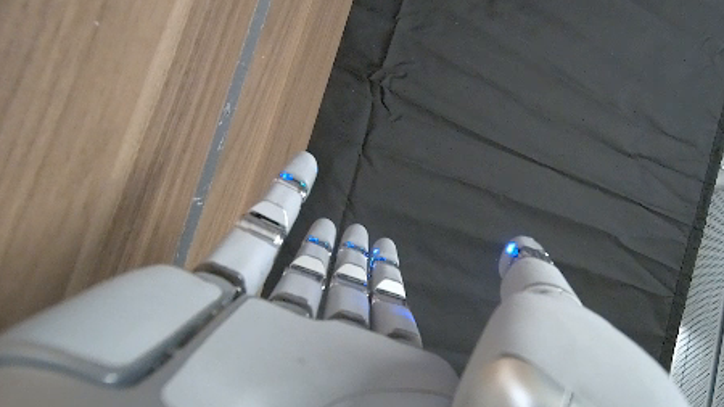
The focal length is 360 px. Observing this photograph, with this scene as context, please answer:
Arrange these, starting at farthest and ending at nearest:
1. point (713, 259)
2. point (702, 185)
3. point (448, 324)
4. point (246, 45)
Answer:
point (713, 259)
point (702, 185)
point (448, 324)
point (246, 45)

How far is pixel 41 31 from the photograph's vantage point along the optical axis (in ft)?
0.443

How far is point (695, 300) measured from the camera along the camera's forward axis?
1.324 m

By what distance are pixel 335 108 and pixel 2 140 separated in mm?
515

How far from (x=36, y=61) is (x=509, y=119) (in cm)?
68.8

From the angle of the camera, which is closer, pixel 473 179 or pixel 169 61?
pixel 169 61

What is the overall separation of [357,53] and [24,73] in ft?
1.823

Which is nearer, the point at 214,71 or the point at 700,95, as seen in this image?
the point at 214,71

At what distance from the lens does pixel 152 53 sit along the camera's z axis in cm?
18.6

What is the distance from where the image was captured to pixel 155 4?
0.590 feet

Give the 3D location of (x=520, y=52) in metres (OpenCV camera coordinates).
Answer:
(0.324, -0.281, 0.704)

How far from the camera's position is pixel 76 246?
171mm

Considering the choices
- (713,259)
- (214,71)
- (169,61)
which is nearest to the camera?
(169,61)

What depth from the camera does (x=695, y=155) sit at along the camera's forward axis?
2.332 feet

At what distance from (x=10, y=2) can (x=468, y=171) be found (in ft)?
2.018

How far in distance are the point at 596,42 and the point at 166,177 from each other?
844mm

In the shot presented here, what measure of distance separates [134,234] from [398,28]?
0.578m

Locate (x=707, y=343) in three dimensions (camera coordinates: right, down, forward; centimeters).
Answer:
(140.7, 52.4, 122.4)

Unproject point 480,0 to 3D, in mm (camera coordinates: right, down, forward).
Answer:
(235, -363, 698)

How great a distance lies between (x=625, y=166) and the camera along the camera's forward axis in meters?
0.700

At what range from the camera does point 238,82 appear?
278 mm

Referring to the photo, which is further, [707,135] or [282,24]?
[707,135]

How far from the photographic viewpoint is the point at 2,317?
0.146 m
